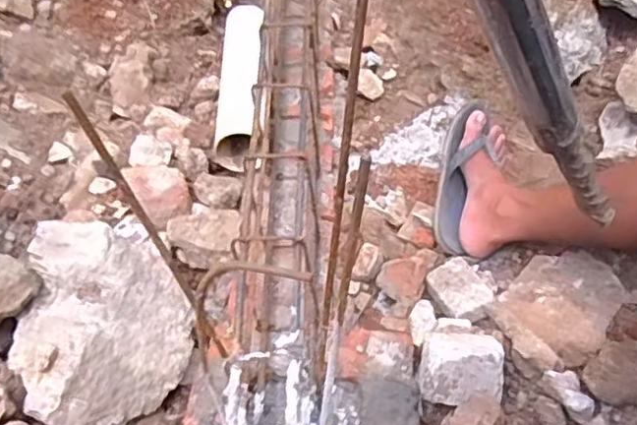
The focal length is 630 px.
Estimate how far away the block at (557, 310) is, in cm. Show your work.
Edges: (605, 263), (520, 357)
Actual size: about 17.7 cm
Apparent size = sqrt((605 - 520)^2 + (357 - 263)^2) = 127 px
Distance from the camera = focal length * actual size / apparent size = 630 * 17.7 / 127 = 87.8 cm
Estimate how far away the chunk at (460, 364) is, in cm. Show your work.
Edges: (417, 368), (503, 368)
Actual size: about 11.2 cm
Apparent size = 503 - 417 = 86 px
Distance from the camera = focal length * actual size / apparent size = 630 * 11.2 / 86 = 82.0 cm
